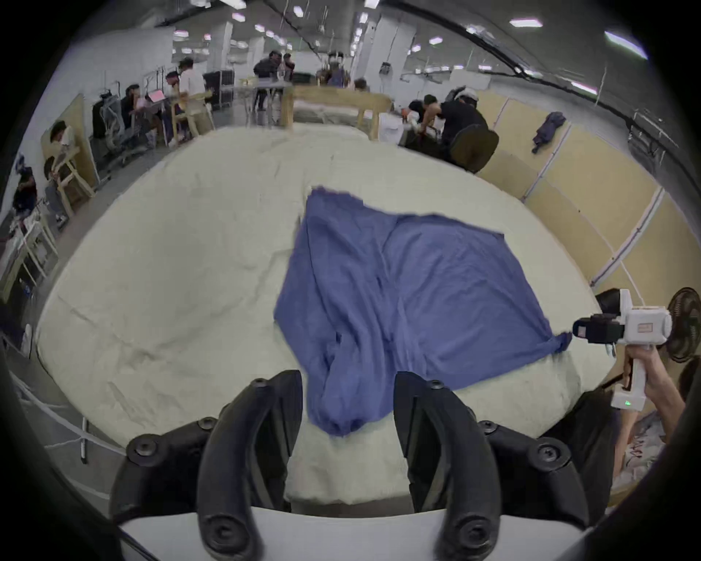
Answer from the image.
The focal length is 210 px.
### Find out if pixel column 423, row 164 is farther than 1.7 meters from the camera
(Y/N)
N

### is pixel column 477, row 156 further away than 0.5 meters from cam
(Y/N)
Y

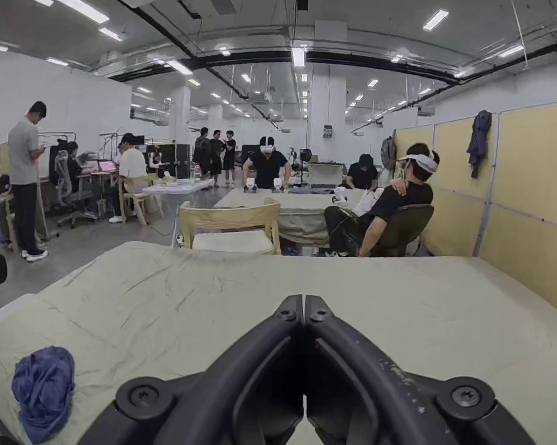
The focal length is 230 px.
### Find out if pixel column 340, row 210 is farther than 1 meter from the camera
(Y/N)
Y

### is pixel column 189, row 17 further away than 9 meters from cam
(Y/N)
N

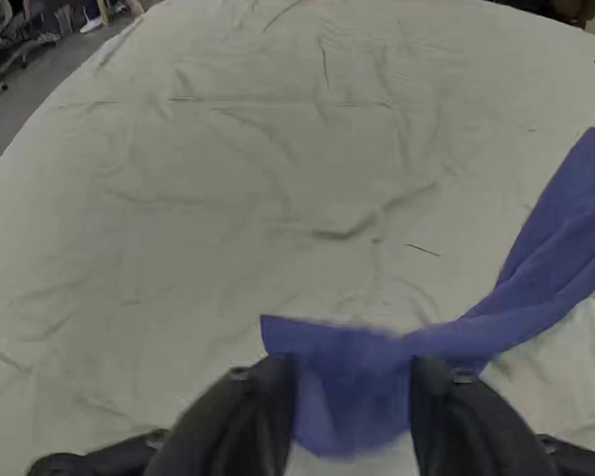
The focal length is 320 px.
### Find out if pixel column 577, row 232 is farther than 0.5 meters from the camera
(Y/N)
N

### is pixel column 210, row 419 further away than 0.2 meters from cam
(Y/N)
N

